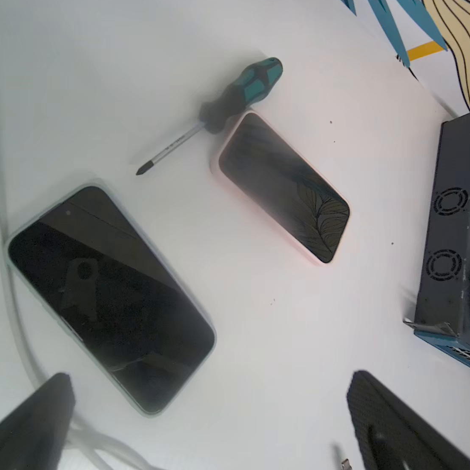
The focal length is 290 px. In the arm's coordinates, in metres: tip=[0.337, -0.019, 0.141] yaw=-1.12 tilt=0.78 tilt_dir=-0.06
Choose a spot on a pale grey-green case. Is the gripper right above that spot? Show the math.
Pale grey-green case: at (111, 298)
Spot straight below the gripper: (135, 330)
Gap right in the image ≈ -0.018 m
Gap up in the image ≈ 0.021 m
Image right, in the arm's axes = (cos(yaw), sin(yaw)) = (cos(-1.12), sin(-1.12)) = (0.436, -0.900)
Image up, in the arm's axes = (-sin(yaw), cos(yaw)) = (0.900, 0.436)
Move = gap right × image right + gap up × image up = -0.018 × (0.436, -0.900) + 0.021 × (0.900, 0.436) = (0.011, 0.025) m
New position = tip + move = (0.337, -0.019) + (0.011, 0.025) = (0.348, 0.006) m
Distance to move = √(0.011² + 0.025²) = 0.027 m
Lined up (within 0.02 m)? 0.027 ≥ 0.02, so no
